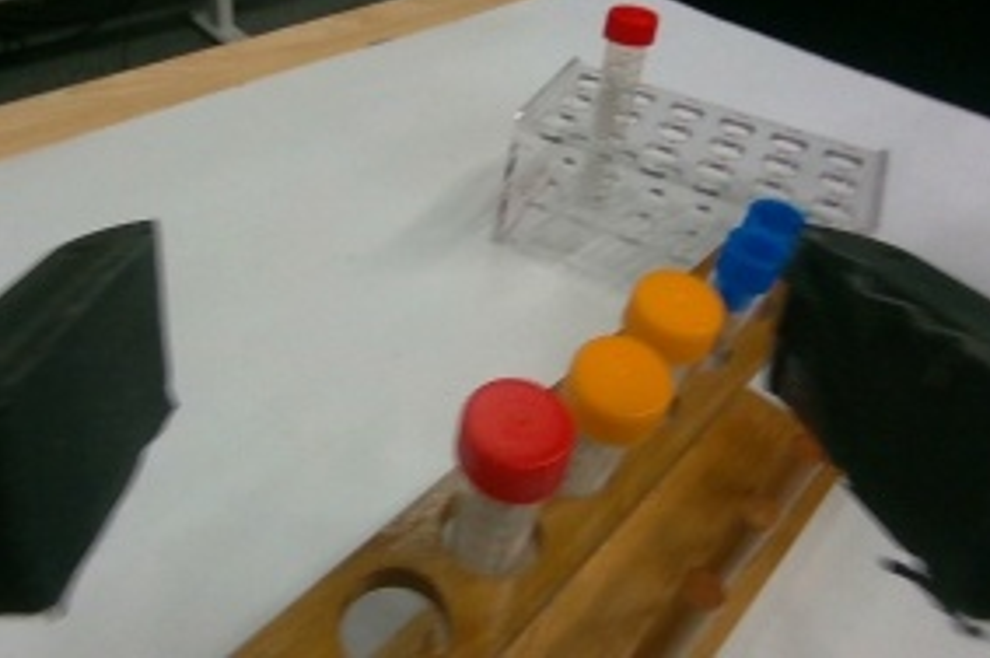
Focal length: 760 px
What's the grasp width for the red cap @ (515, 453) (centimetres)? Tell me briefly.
The estimated width of the red cap @ (515, 453) is 2.0 cm.
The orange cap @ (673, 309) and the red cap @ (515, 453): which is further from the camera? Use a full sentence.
Of the orange cap @ (673, 309) and the red cap @ (515, 453), the more remote from the camera is the orange cap.
